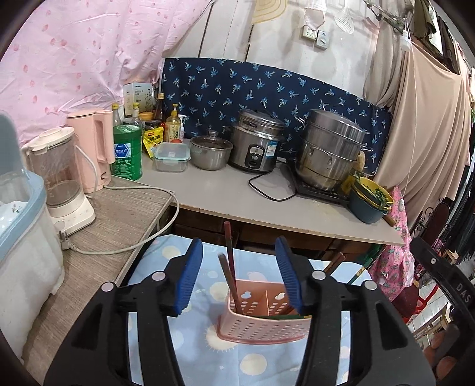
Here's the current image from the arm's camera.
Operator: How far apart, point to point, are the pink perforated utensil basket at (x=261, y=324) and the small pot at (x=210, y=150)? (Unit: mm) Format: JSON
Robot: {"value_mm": 644}
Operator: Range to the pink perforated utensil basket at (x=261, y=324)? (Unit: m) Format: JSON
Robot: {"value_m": 0.207}
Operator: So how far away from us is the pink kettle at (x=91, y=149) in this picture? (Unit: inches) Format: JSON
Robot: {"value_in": 14.8}
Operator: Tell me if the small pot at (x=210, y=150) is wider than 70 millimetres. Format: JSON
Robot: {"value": true}
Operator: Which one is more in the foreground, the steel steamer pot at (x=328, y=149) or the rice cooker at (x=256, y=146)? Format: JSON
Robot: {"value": "steel steamer pot"}
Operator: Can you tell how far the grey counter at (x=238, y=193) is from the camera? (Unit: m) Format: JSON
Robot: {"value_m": 0.668}
